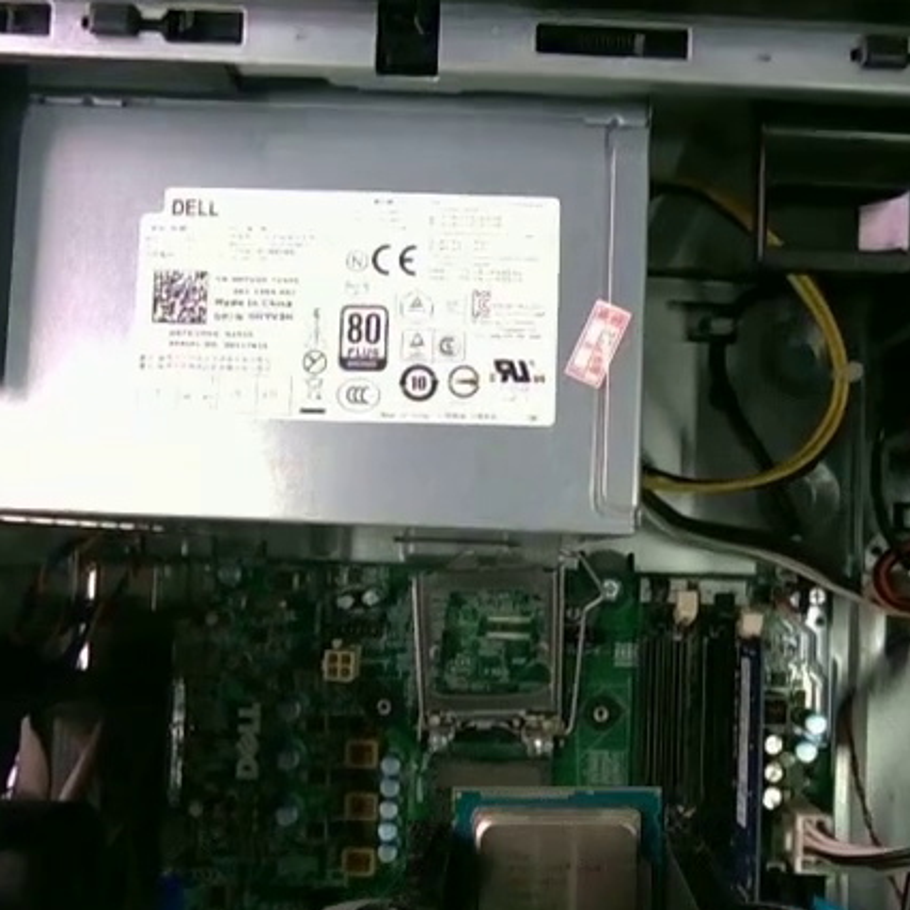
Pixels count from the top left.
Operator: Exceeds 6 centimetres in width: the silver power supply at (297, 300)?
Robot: yes
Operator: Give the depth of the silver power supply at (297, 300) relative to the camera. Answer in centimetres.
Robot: roughly 15.5 centimetres
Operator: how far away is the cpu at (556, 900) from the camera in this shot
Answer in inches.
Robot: roughly 5.9 inches
